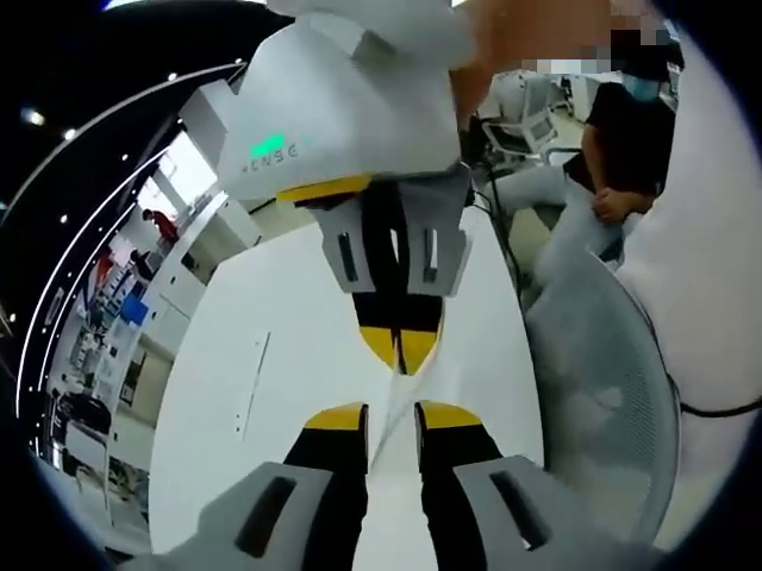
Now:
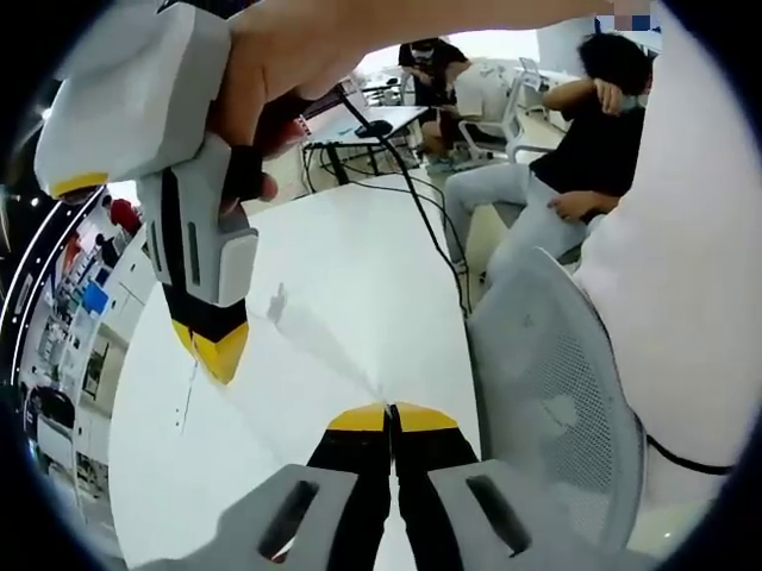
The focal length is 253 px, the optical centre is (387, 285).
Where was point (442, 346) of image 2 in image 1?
[505, 345]
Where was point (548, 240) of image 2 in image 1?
[589, 240]
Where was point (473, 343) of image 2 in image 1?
[532, 339]
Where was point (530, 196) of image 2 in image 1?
[568, 198]
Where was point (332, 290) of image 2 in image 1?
hidden
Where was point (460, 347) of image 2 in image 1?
[521, 345]
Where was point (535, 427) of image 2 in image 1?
[588, 412]
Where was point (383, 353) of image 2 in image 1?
[452, 354]
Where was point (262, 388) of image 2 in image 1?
[332, 392]
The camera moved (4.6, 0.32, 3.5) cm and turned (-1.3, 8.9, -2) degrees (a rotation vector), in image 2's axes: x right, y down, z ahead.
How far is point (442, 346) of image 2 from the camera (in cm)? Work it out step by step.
Match in image 1: (505, 345)
Lens distortion: too large to triangulate
Estimated depth ≈ 35.2 cm
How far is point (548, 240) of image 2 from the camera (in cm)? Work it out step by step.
Match in image 1: (589, 240)
Lens distortion: too large to triangulate
Estimated depth ≈ 67.3 cm
